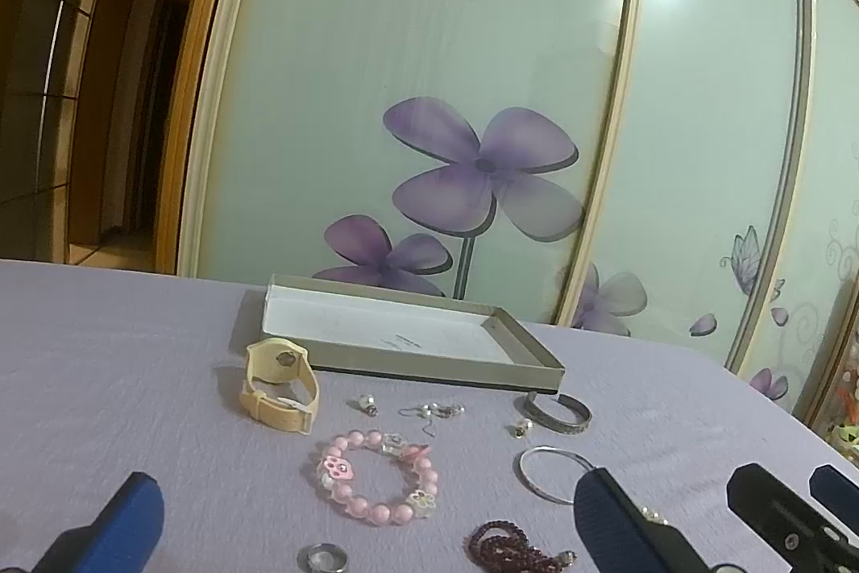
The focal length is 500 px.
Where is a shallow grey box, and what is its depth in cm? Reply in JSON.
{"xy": [353, 328], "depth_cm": 52.9}
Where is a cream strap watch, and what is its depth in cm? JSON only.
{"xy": [276, 361], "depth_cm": 37.5}
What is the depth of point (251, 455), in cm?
29.8
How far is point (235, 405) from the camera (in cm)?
34.8
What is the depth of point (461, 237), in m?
0.980
